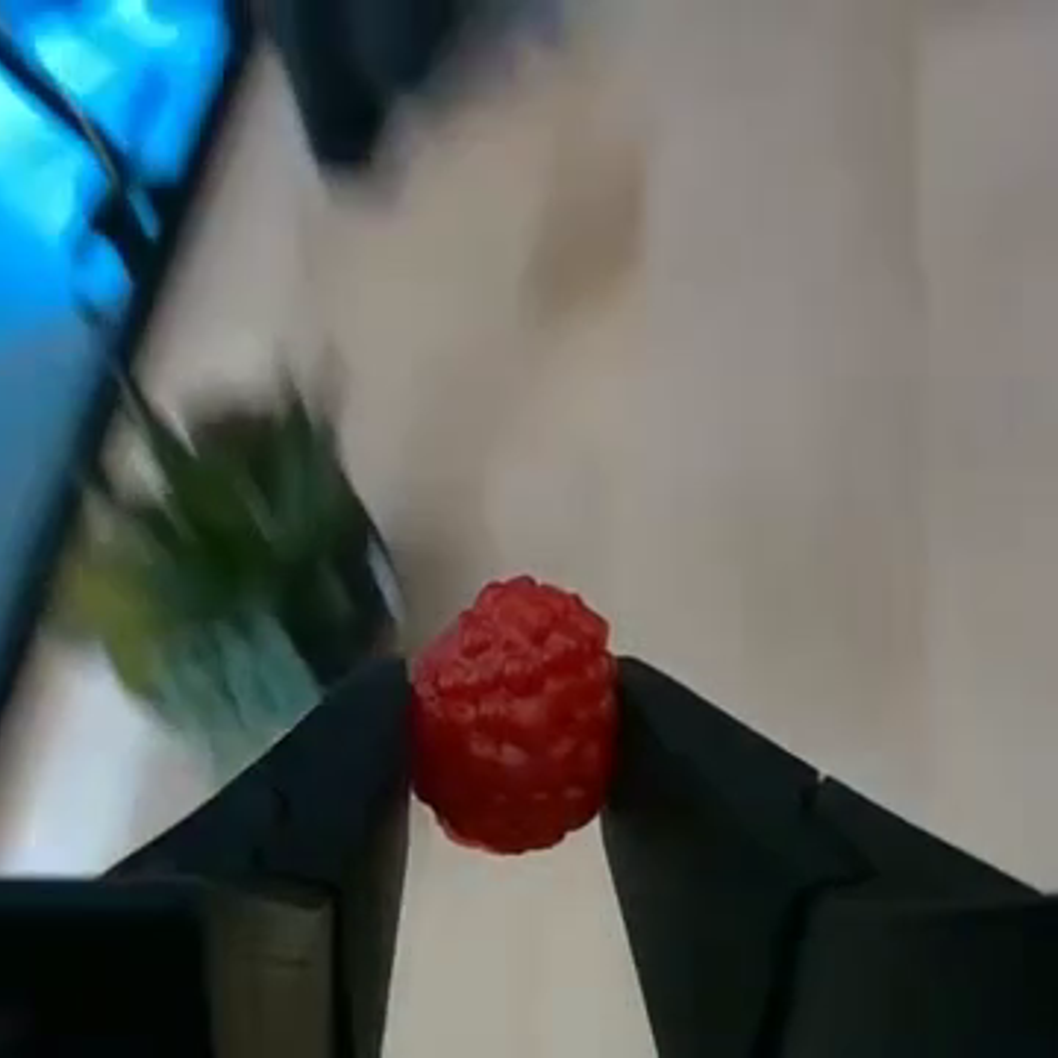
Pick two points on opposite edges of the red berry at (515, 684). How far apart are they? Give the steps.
Physical size ≈ 2.9 cm
Opposite edges: (515, 577), (515, 853)
Size in pixels = 853 - 577 = 276 px
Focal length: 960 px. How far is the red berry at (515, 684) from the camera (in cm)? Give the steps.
Distance from the camera = focal length * physical size / size in pixels = 960 * 2.9 / 276 = 10.1 cm
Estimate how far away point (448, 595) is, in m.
0.330
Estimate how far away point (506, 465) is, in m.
0.342
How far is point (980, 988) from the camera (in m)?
0.043
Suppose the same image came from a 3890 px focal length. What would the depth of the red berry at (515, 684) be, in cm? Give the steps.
Distance from the camera = focal length * physical size / size in pixels = 3890 * 2.9 / 276 = 40.9 cm
